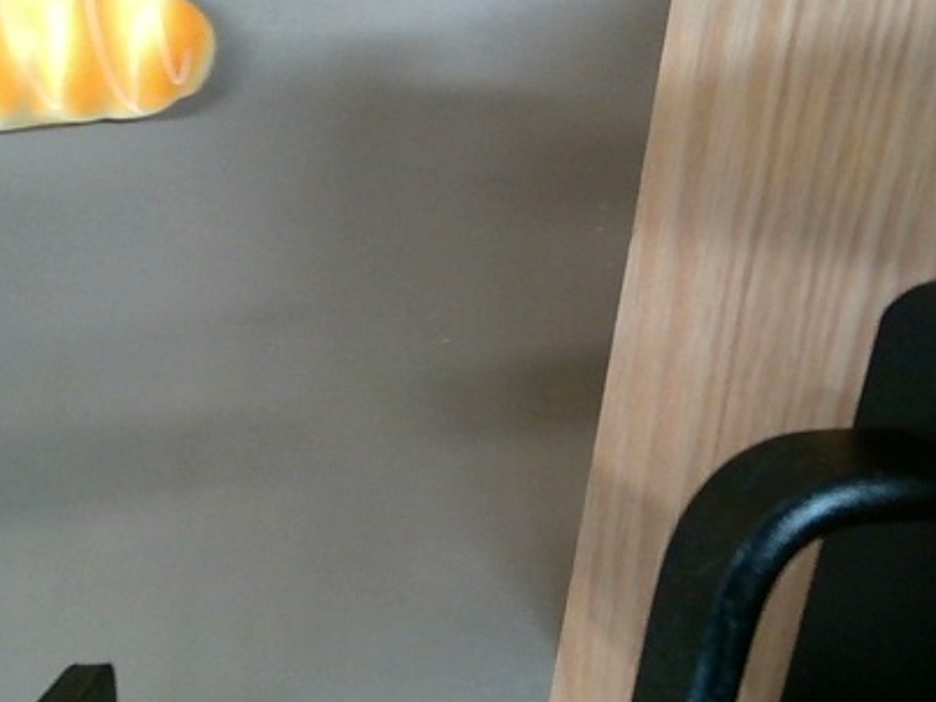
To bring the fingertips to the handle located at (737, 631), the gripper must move 5.0 cm right, 2.2 cm up and 4.3 cm back.
